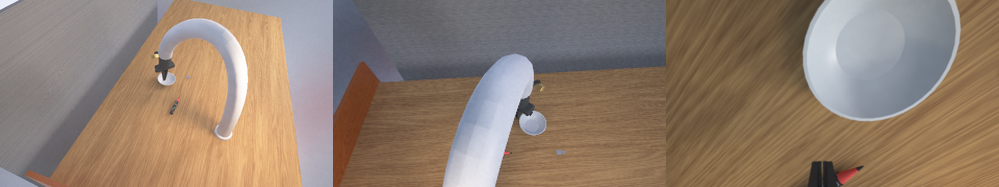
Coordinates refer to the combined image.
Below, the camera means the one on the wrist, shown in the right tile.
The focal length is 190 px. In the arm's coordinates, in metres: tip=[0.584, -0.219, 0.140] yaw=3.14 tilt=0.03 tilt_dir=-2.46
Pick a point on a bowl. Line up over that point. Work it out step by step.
Bowl: pixel (881, 47)
Where the gripper would land: (819, 98)
Error right in the picture ~ 0.055 m
Error up in the picture ~ 0.053 m
Picture right, in the arm's axes = (cos(yaw), sin(yaw)) = (cos(3.14), sin(3.14)) = (-1.000, 0.002)
Picture up, in the arm's axes = (-sin(yaw), cos(yaw)) = (-0.002, -1.000)
Move = error right * picture right + error up * picture up = 0.055 * (-1.000, 0.002) + 0.053 * (-0.002, -1.000) = (-0.055, -0.053) m
Target = tip + move = (0.584, -0.219) + (-0.055, -0.053) = (0.529, -0.272) m
Distance to move = sqrt((-0.055)**2 + (-0.053)**2) = 0.076 m
Lined up to begin with (within 0.02 m)? 0.076 >= 0.02, so no
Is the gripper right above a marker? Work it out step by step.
Marker: pixel (840, 180)
Where the gripper would land: (819, 98)
Error right in the picture ~ 0.026 m
Error up in the picture ~ -0.118 m
Picture right, in the arm's axes = (cos(yaw), sin(yaw)) = (cos(3.14), sin(3.14)) = (-1.000, 0.002)
Picture up, in the arm's axes = (-sin(yaw), cos(yaw)) = (-0.002, -1.000)
Move = error right * picture right + error up * picture up = 0.026 * (-1.000, 0.002) + (-0.118) * (-0.002, -1.000) = (-0.026, 0.118) m
Target = tip + move = (0.584, -0.219) + (-0.026, 0.118) = (0.558, -0.101) m
Distance to move = sqrt((-0.026)**2 + 0.118**2) = 0.121 m
Lined up (within 0.02 m)? 0.121 >= 0.02, so no
